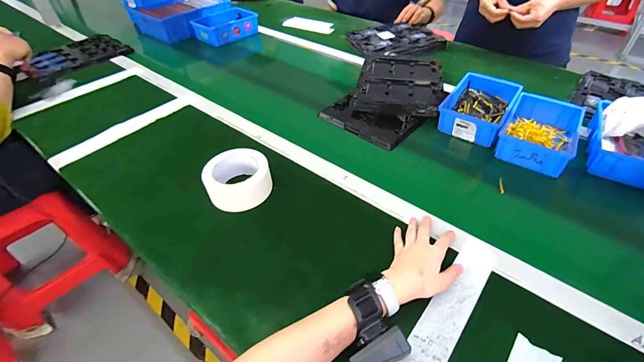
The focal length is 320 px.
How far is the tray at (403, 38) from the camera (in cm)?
111.9
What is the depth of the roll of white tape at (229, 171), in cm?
59.5
